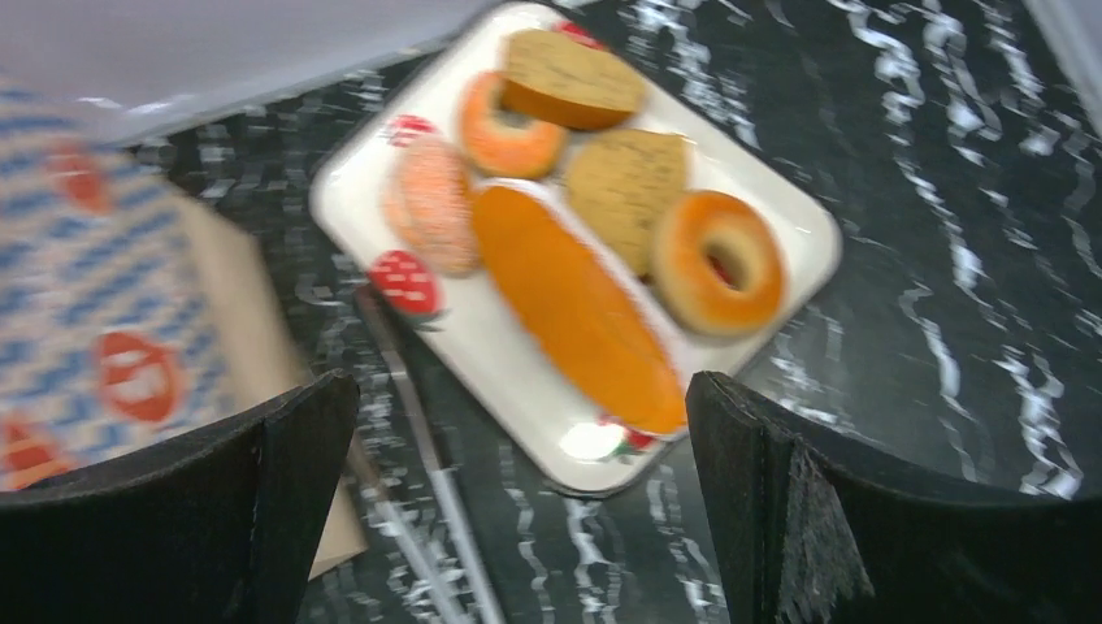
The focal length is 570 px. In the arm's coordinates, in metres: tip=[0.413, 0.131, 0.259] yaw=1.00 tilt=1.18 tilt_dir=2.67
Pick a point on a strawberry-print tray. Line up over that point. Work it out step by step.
Strawberry-print tray: at (590, 455)
Where the gripper would land: (611, 443)
Error right in the image ≈ -0.014 m
Error up in the image ≈ -0.008 m
Image right, in the arm's axes = (cos(yaw), sin(yaw)) = (cos(1.00), sin(1.00)) = (0.540, 0.841)
Image up, in the arm's axes = (-sin(yaw), cos(yaw)) = (-0.841, 0.540)
Move = error right × image right + error up × image up = -0.014 × (0.540, 0.841) + (-0.008) × (-0.841, 0.540) = (-0.001, -0.016) m
Goal = tip + move = (0.413, 0.131) + (-0.001, -0.016) = (0.412, 0.115) m
Distance to move = √((-0.001)² + (-0.016)²) = 0.016 m
Lined up already (within 0.02 m)? 0.016 < 0.02, so yes
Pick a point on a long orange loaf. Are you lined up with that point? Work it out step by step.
Long orange loaf: at (576, 308)
Where the gripper would land: (611, 443)
Error right in the image ≈ -0.013 m
Error up in the image ≈ 0.077 m
Image right, in the arm's axes = (cos(yaw), sin(yaw)) = (cos(1.00), sin(1.00)) = (0.540, 0.841)
Image up, in the arm's axes = (-sin(yaw), cos(yaw)) = (-0.841, 0.540)
Move = error right × image right + error up × image up = -0.013 × (0.540, 0.841) + 0.077 × (-0.841, 0.540) = (-0.072, 0.031) m
Goal = tip + move = (0.413, 0.131) + (-0.072, 0.031) = (0.341, 0.162) m
Distance to move = √((-0.072)² + 0.031²) = 0.078 m
Lined up (within 0.02 m)? 0.078 ≥ 0.02, so no
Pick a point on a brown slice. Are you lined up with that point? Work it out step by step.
Brown slice: at (576, 87)
Where the gripper would land: (611, 443)
Error right in the image ≈ -0.010 m
Error up in the image ≈ 0.243 m
Image right, in the arm's axes = (cos(yaw), sin(yaw)) = (cos(1.00), sin(1.00)) = (0.540, 0.841)
Image up, in the arm's axes = (-sin(yaw), cos(yaw)) = (-0.841, 0.540)
Move = error right × image right + error up × image up = -0.010 × (0.540, 0.841) + 0.243 × (-0.841, 0.540) = (-0.210, 0.123) m
Goal = tip + move = (0.413, 0.131) + (-0.210, 0.123) = (0.203, 0.254) m
Distance to move = √((-0.210)² + 0.123²) = 0.243 m
Lined up (within 0.02 m)? 0.243 ≥ 0.02, so no
